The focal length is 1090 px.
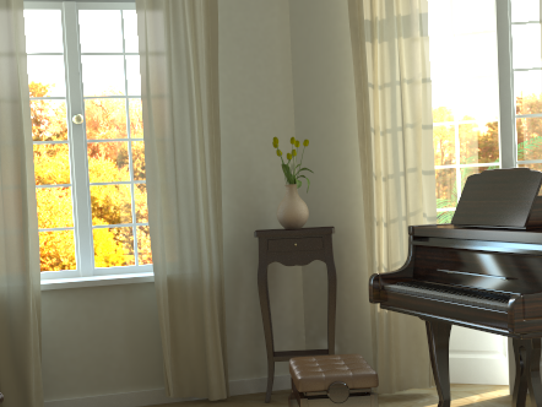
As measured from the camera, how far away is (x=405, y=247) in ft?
23.0

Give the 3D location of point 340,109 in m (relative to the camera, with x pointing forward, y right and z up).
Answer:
(7.35, 0.47, 0.63)

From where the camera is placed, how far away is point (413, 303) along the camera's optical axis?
5407 mm

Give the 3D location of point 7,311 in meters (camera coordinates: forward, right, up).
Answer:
(6.73, -1.62, -0.67)

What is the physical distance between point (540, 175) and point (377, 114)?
7.33 ft

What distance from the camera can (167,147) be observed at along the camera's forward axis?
7.08m

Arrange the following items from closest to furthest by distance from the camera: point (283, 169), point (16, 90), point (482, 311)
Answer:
point (482, 311), point (16, 90), point (283, 169)

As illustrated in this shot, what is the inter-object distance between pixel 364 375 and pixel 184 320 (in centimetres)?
253

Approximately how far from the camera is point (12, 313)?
21.9ft

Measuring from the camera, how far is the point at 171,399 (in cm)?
721

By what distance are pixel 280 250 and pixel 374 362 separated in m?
0.97

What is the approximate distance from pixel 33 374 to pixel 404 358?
93.0 inches

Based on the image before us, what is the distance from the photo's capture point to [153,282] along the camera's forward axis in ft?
23.6

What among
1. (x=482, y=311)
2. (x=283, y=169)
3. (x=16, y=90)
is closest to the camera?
(x=482, y=311)

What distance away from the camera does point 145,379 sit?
7178 millimetres

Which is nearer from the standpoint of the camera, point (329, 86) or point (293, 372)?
point (293, 372)

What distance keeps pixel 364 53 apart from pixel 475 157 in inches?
40.1

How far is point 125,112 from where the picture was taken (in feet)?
24.5

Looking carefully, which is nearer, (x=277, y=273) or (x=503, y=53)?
(x=503, y=53)

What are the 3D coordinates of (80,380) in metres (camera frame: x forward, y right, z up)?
(7.05, -1.24, -1.15)

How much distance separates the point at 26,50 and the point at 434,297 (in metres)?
3.10

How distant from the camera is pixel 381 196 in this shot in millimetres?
7065

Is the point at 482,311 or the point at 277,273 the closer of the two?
the point at 482,311
